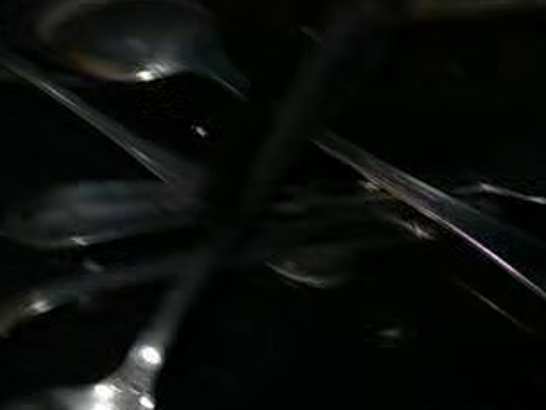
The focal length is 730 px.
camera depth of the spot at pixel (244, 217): 0.20 m
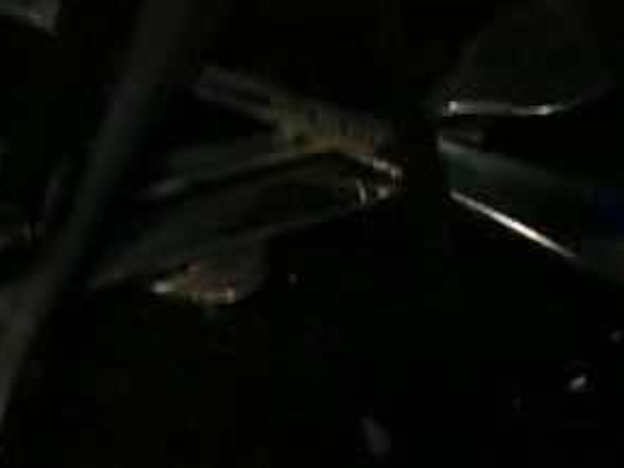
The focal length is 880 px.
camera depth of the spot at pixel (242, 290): 0.14 m
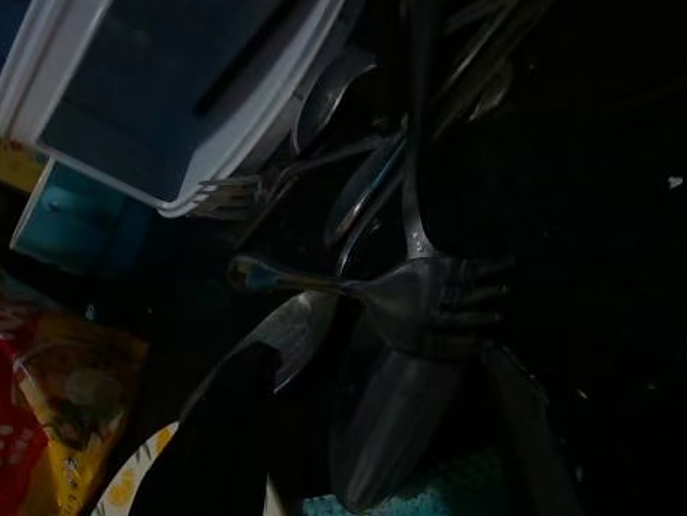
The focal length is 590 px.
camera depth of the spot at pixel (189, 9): 0.30 m
